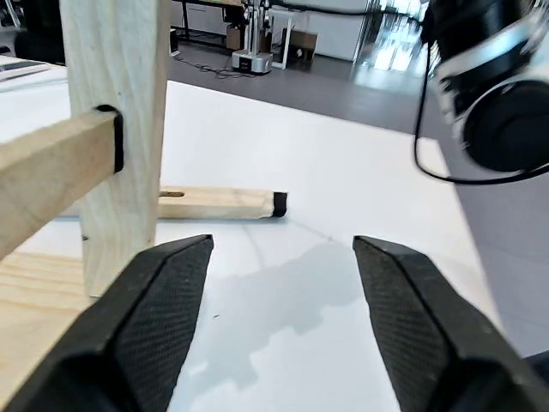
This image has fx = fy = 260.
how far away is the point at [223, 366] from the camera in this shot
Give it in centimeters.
Estimated at 18.6 cm.
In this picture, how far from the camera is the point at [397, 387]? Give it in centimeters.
Approximately 6.7 cm.
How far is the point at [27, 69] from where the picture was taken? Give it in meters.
Close to 0.595 m.
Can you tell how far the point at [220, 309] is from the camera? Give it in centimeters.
Estimated at 21.9 cm.
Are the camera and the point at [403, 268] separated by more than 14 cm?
No.
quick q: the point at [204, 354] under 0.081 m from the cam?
No.
